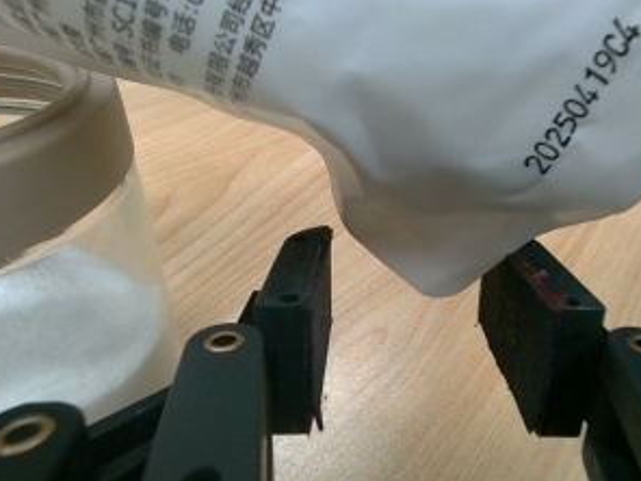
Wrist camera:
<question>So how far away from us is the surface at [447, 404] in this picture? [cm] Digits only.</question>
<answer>14.5</answer>
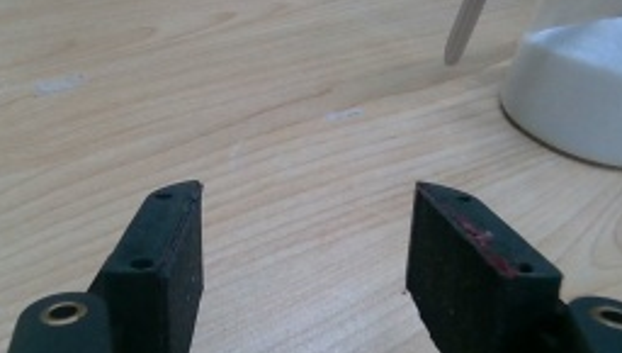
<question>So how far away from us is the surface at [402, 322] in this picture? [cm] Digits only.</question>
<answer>15.3</answer>
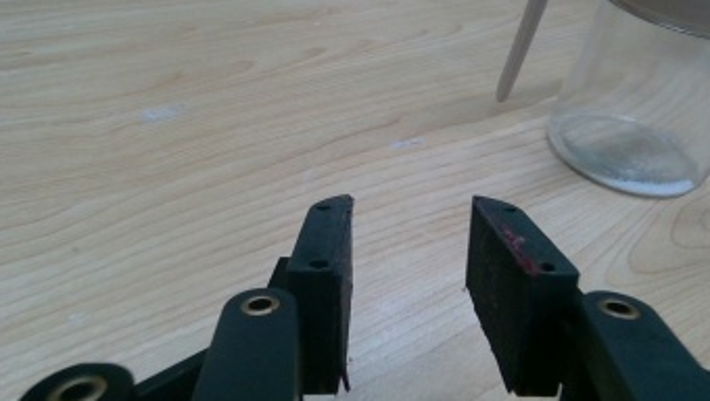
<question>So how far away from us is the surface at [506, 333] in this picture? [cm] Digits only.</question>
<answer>8.2</answer>
